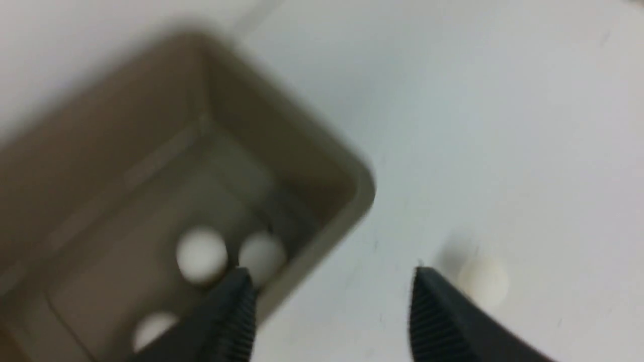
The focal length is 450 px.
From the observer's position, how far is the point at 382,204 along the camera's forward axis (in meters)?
0.440

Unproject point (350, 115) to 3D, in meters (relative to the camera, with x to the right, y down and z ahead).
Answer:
(0.028, -0.075, 0.478)

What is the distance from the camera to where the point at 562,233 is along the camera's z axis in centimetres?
43.8

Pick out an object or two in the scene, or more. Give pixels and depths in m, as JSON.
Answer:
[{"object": "bin", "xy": [301, 150], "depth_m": 0.383}]

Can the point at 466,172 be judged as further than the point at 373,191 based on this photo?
Yes

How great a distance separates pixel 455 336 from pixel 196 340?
0.157 feet

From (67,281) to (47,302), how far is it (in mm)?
22

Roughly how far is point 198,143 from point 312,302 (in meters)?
0.193

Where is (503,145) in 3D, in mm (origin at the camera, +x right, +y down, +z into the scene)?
(188, -43, 475)

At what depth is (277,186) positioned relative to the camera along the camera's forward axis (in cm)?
43.9

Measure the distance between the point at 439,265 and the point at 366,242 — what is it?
0.230ft

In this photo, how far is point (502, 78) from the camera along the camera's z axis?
1.679ft

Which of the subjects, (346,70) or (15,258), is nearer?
(15,258)

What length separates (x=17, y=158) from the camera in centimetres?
33.7

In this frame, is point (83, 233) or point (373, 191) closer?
point (373, 191)

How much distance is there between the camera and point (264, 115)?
0.394m

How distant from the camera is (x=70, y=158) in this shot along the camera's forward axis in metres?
0.375

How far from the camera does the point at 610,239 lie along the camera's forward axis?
1.437 feet
